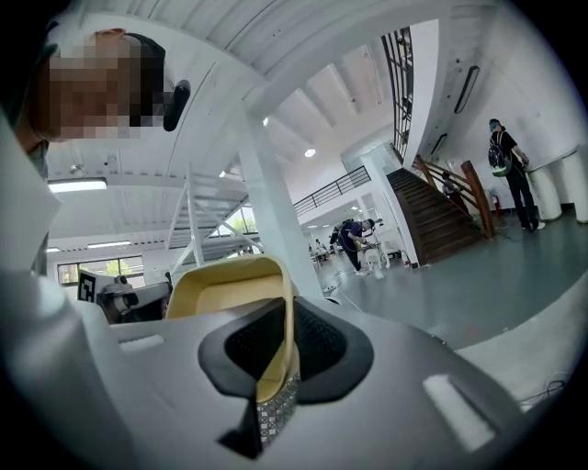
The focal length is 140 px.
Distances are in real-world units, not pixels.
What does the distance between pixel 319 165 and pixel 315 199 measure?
1813mm

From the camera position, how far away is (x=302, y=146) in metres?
6.551

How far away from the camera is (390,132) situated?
4873 mm

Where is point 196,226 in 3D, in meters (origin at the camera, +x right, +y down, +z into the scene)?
(-0.556, -0.032, 0.706)

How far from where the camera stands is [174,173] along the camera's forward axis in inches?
66.80

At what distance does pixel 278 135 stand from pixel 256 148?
564.7 centimetres

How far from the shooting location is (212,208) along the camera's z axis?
51.43 inches

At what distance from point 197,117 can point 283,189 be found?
4.478 ft

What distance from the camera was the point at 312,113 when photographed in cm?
467.0

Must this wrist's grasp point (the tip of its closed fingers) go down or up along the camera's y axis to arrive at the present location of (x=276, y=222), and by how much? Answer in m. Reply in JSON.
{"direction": "up", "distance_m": 0.114}

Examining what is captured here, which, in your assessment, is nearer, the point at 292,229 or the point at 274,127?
the point at 292,229

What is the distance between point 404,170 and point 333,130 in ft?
12.737

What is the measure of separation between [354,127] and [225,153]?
6690 mm

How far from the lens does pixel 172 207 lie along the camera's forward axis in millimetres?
2457

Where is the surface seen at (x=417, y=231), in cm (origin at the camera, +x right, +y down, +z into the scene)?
(196.4, -0.1, 175.2)

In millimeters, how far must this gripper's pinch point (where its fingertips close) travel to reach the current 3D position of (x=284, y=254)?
776

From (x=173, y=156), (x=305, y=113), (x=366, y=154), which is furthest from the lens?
(x=366, y=154)

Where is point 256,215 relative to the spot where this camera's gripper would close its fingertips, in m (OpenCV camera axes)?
(-0.262, -0.177, 0.908)

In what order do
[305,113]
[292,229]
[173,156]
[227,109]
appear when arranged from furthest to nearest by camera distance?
1. [305,113]
2. [173,156]
3. [227,109]
4. [292,229]

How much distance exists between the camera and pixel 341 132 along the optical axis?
573.9 cm

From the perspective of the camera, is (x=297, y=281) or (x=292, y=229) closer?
(x=297, y=281)

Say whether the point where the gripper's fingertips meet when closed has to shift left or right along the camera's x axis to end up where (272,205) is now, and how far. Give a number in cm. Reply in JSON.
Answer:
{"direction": "left", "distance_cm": 13.1}

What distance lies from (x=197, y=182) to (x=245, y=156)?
0.460 m

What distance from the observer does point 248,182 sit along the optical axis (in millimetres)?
1060

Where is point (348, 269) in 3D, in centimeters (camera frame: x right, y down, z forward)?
(149.7, 101.0, 350.3)

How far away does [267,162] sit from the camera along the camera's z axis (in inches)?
41.80
